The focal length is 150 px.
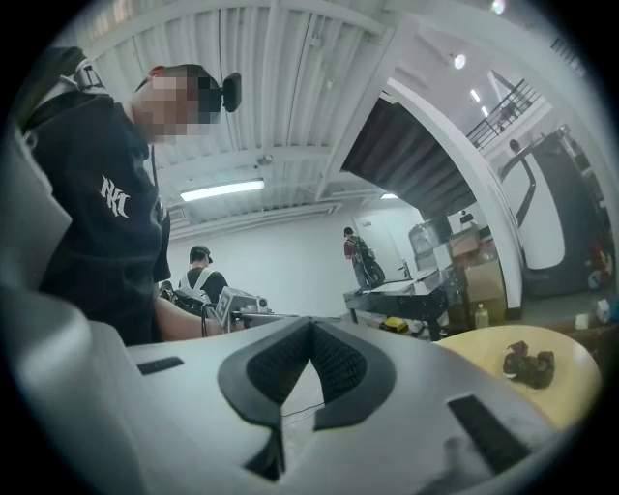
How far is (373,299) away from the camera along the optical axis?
0.990 m

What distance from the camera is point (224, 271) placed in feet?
8.823

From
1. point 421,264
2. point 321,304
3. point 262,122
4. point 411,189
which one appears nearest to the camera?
point 262,122

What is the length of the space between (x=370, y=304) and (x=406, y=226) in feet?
13.498

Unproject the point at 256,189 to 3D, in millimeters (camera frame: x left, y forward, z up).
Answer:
(939, 2530, 1044)

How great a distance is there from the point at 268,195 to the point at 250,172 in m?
0.728

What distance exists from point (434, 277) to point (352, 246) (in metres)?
2.002

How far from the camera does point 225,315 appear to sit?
0.240 metres

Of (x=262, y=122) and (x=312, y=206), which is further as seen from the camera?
(x=312, y=206)

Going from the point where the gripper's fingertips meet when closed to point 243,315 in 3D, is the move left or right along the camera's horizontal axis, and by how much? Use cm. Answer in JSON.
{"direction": "left", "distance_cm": 11.0}

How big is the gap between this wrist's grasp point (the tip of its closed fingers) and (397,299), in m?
0.880

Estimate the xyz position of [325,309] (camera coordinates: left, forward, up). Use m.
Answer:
(-0.362, 2.866, -1.301)

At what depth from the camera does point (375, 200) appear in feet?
13.442

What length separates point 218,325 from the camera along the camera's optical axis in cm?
25.7

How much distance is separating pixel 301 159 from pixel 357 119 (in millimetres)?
911

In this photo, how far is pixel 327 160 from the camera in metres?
2.054

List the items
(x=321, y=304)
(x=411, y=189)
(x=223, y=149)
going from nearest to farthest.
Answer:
(x=223, y=149) < (x=411, y=189) < (x=321, y=304)

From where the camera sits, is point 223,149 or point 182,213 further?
point 182,213

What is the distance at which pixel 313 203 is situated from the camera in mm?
3163

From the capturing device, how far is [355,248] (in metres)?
2.721

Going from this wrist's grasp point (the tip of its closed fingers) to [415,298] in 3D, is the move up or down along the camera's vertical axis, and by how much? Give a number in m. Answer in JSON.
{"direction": "down", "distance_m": 0.211}

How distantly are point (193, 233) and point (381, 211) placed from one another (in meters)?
4.725

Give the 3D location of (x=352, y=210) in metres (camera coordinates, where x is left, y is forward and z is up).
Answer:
(-1.201, 3.792, 0.976)

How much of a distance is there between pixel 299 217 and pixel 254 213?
1009 millimetres

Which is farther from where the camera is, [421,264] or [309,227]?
[309,227]

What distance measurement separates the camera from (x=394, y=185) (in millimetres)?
2295

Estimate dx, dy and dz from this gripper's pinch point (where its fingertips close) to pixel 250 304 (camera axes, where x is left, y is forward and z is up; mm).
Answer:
(109, 172, -65)
